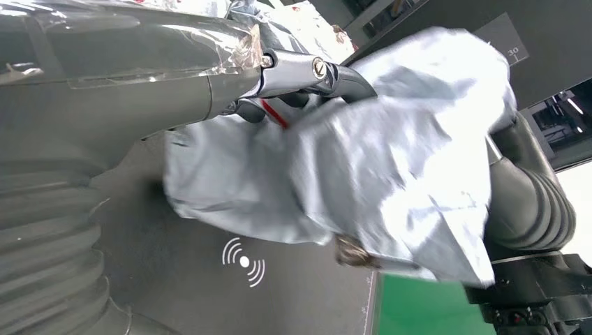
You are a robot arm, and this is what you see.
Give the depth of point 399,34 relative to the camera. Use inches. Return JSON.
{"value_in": 10.4}

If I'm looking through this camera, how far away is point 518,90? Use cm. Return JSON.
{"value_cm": 25.7}

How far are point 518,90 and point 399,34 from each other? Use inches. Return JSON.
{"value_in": 4.4}

